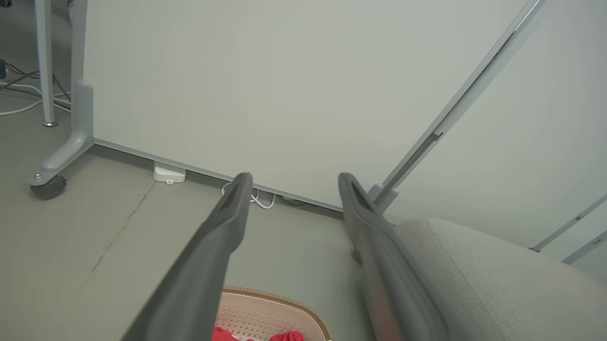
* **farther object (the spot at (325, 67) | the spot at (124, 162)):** the spot at (124, 162)
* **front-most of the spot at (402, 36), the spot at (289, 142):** the spot at (402, 36)
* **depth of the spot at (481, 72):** 67.5 cm
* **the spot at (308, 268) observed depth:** 72.5 cm
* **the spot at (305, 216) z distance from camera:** 91.3 cm
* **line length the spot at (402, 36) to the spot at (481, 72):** 28.9 cm
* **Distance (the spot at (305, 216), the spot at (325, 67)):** 55.6 cm
